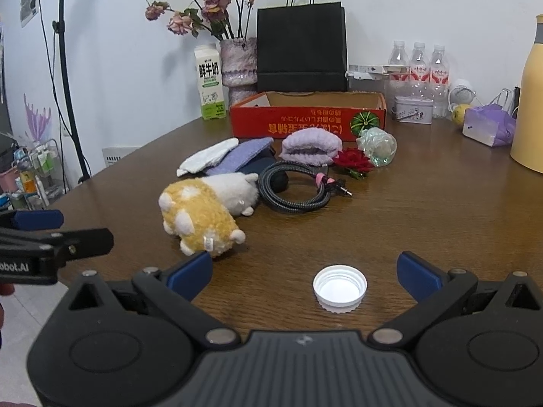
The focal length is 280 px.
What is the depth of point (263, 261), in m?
0.261
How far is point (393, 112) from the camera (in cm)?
73.9
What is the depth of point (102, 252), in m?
0.151
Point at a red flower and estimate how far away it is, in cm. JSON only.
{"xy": [354, 160], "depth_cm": 40.9}
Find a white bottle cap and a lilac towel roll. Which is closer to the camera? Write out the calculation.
White bottle cap: pixel (339, 287), depth ~ 21.3 cm
Lilac towel roll: pixel (310, 146), depth ~ 43.7 cm
Compare the depths: 21.3 < 43.7
Closer to the camera: white bottle cap
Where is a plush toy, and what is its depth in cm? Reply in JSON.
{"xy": [193, 211], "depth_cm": 24.2}
